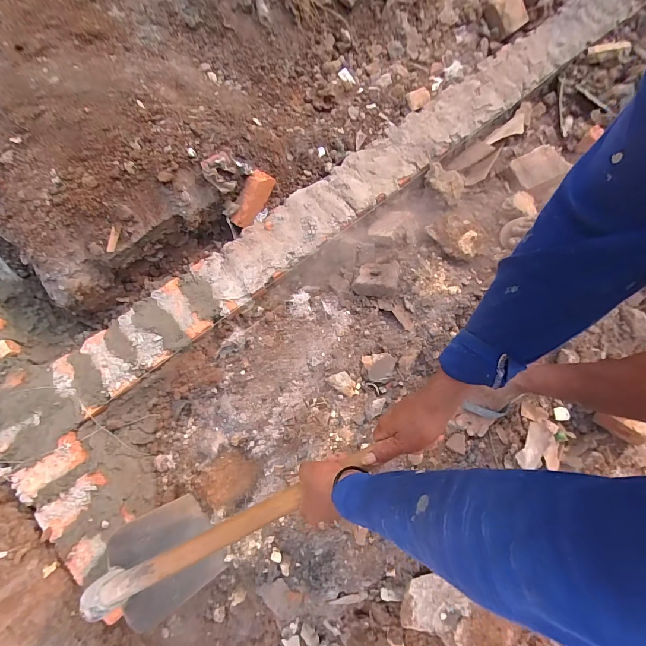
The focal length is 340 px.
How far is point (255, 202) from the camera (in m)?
0.89
